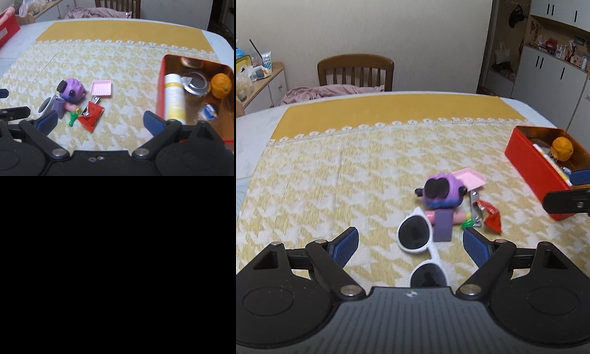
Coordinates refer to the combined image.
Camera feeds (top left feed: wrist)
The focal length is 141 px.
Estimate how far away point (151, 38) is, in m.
0.426
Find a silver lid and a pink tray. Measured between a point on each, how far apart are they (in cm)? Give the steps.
Silver lid: at (194, 82), depth ≈ 24.6 cm
Pink tray: at (101, 88), depth ≈ 30.5 cm
Gap across the image ≈ 19.6 cm
Depth gap = 30.5 − 24.6 = 5.9 cm
Distance = √(gap across the image² + depth gap²) = √(19.6² + 5.9²) = 20.5 cm
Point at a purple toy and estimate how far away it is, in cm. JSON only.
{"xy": [72, 90], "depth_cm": 25.7}
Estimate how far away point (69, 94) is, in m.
0.256
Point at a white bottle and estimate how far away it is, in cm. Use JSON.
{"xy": [174, 95], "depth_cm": 21.0}
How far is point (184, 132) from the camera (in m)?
0.076
